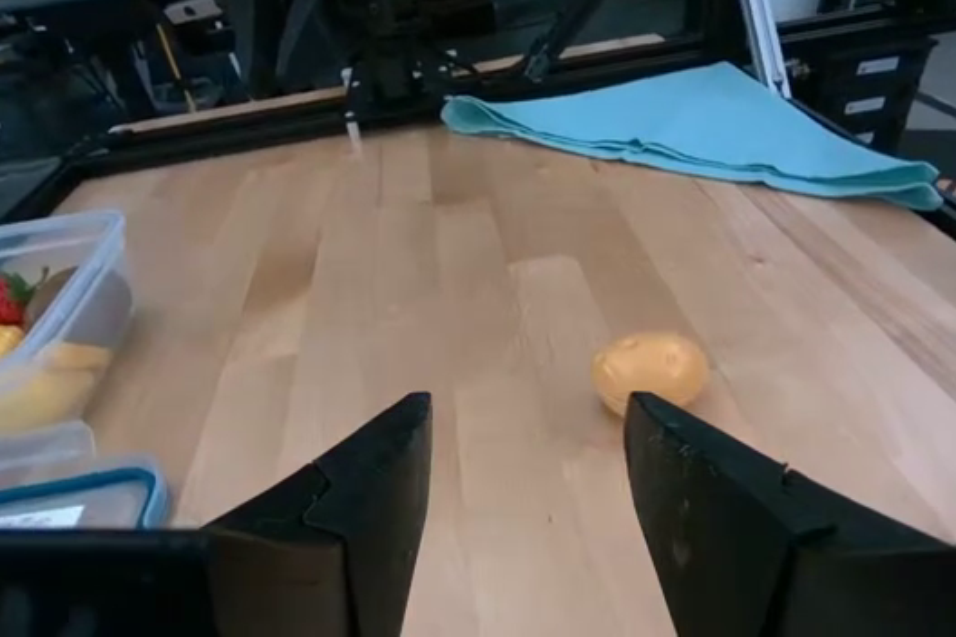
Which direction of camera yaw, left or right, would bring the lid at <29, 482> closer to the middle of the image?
Left

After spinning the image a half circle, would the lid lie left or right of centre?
Right

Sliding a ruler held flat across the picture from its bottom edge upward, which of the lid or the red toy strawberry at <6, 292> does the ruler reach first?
The lid

